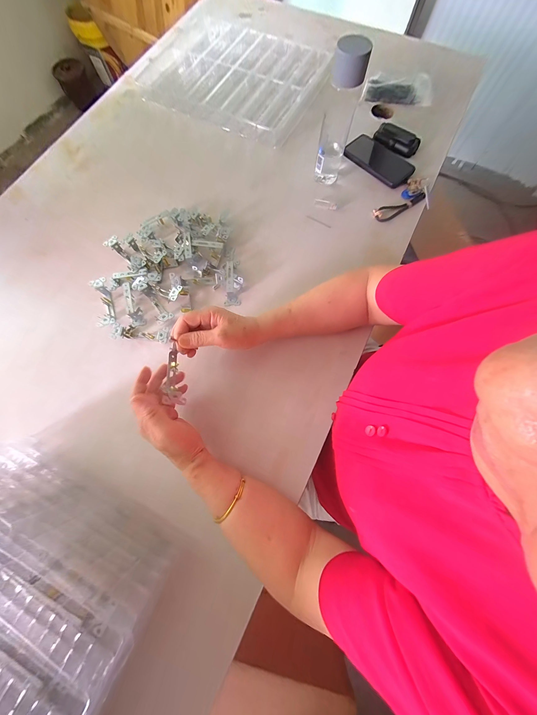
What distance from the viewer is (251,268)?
48.7cm

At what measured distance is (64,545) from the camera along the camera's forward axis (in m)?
0.25

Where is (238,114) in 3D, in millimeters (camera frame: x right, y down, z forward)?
(-74, -599, 561)

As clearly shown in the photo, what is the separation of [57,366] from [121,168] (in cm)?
49.4

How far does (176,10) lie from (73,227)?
1.96 m

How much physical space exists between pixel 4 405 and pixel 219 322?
44.6 cm

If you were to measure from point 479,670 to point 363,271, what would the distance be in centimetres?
41.5

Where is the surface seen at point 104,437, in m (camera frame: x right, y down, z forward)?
(-0.291, 0.141, 0.403)

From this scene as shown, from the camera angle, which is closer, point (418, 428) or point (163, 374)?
point (418, 428)

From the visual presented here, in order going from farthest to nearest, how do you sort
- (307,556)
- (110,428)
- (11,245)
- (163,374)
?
(11,245), (110,428), (163,374), (307,556)

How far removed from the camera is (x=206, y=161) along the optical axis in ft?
1.81

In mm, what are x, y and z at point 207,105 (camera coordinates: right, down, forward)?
(-153, -637, 575)

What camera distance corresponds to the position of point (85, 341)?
447mm

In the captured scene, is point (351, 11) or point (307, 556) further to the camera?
point (351, 11)

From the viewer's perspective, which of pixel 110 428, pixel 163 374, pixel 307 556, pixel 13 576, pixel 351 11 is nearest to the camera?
pixel 13 576

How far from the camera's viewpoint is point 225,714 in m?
0.49

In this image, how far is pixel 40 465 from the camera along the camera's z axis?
0.37 metres

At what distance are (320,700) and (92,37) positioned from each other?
133.83 inches

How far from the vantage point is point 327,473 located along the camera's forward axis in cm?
44.1

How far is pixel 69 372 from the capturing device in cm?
43.8

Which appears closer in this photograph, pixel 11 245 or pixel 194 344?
pixel 194 344

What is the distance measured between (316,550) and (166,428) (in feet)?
0.84

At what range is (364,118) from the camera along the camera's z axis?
0.63 meters
